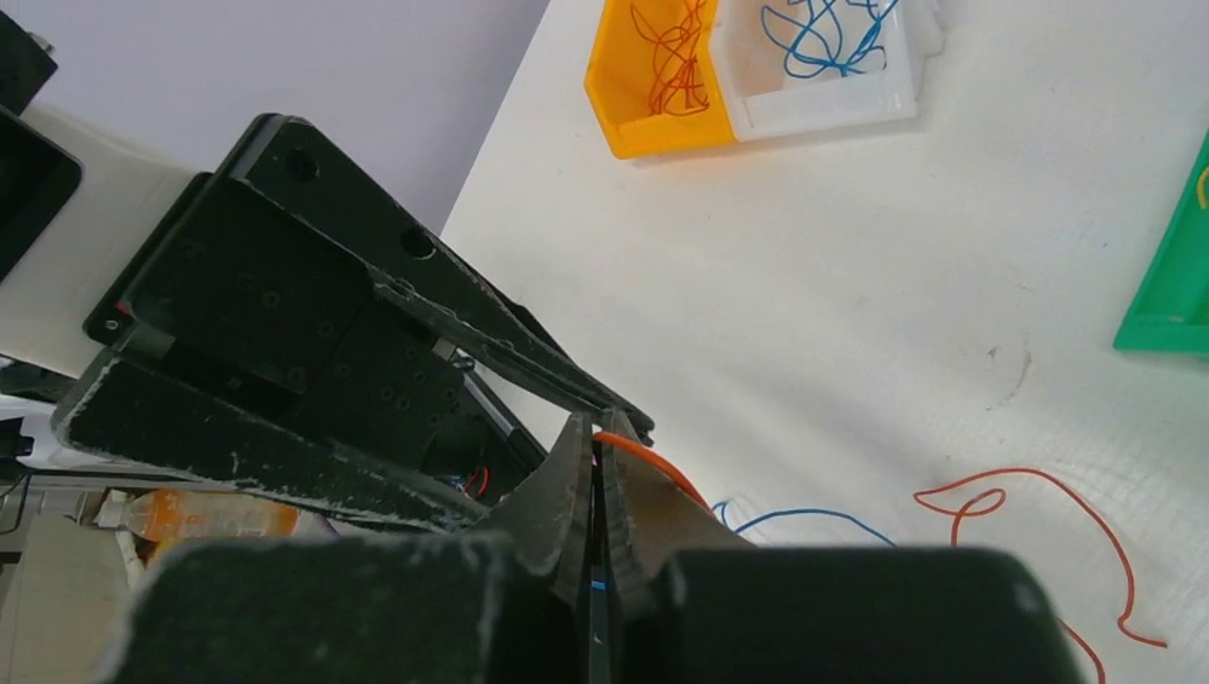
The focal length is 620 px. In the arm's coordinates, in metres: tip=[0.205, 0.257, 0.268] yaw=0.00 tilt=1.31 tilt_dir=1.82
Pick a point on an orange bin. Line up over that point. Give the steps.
Orange bin: at (647, 81)
Spot straight below the gripper: (933, 492)
Offset right in the image ≈ -0.158 m
Offset up in the image ≈ 0.349 m
Image right, in the arm's axes = (cos(yaw), sin(yaw)) = (cos(0.00), sin(0.00)) = (1.000, 0.000)
Image up, in the arm's axes = (-sin(yaw), cos(yaw)) = (0.000, 1.000)
Move = offset right × image right + offset up × image up = -0.158 × (1.000, 0.000) + 0.349 × (0.000, 1.000) = (-0.158, 0.349) m
New position = tip + move = (0.205, 0.257) + (-0.158, 0.349) = (0.047, 0.606) m
Length of the move = √((-0.158)² + 0.349²) = 0.383 m
Lined up already (within 0.02 m)? 0.383 ≥ 0.02, so no
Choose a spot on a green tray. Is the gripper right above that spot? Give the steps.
Green tray: at (1165, 327)
Spot straight below the gripper: (933, 492)
Offset right in the image ≈ 0.108 m
Offset up in the image ≈ 0.052 m
Image right, in the arm's axes = (cos(yaw), sin(yaw)) = (cos(0.00), sin(0.00)) = (1.000, 0.000)
Image up, in the arm's axes = (-sin(yaw), cos(yaw)) = (0.000, 1.000)
Move = offset right × image right + offset up × image up = 0.108 × (1.000, 0.000) + 0.052 × (0.000, 1.000) = (0.108, 0.052) m
New position = tip + move = (0.205, 0.257) + (0.108, 0.052) = (0.313, 0.309) m
Length of the move = √(0.108² + 0.052²) = 0.120 m
Lined up (within 0.02 m)? 0.120 ≥ 0.02, so no
